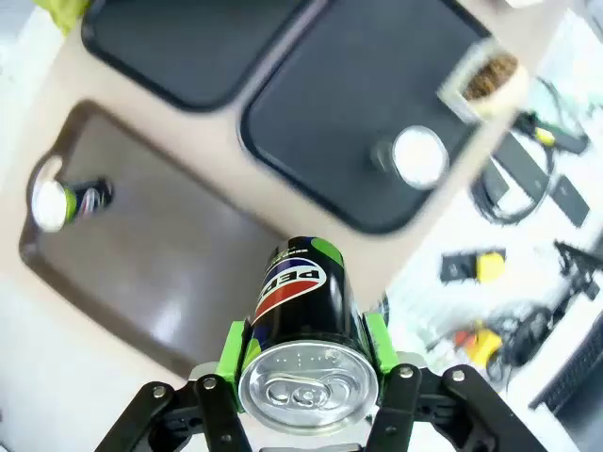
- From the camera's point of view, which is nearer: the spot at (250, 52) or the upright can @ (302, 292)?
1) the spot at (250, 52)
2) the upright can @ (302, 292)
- 2)
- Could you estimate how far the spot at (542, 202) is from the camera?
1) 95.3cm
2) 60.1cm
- 2)
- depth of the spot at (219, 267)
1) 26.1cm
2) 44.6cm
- 2)
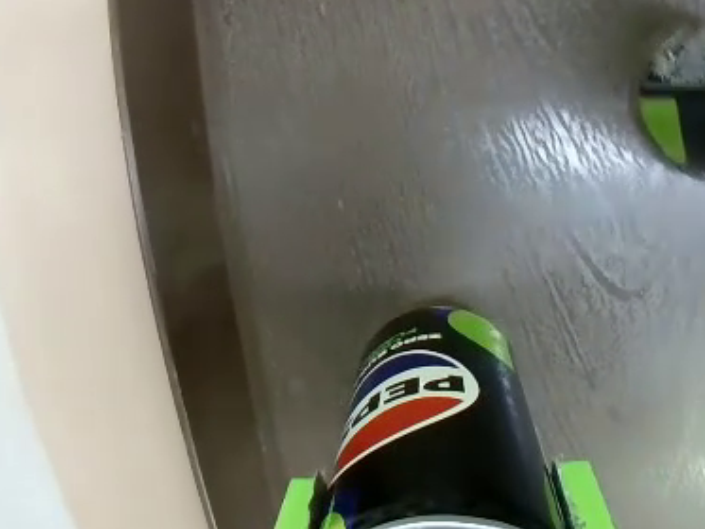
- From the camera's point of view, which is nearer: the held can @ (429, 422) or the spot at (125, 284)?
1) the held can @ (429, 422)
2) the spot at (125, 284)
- 1)
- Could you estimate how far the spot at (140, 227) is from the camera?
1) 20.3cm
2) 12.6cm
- 1)
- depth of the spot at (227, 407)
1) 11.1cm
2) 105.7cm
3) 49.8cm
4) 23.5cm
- 4)
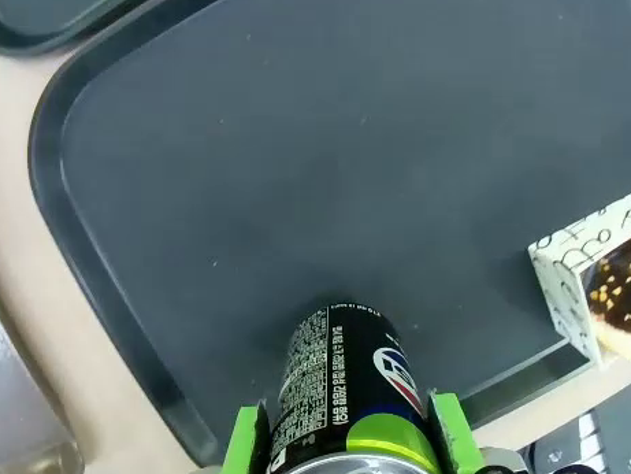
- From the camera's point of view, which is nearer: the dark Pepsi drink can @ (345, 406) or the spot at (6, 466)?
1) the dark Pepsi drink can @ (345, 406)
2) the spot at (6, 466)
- 1)
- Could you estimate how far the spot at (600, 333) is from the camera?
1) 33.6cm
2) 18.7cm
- 2)
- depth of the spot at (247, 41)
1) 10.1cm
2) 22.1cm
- 2)
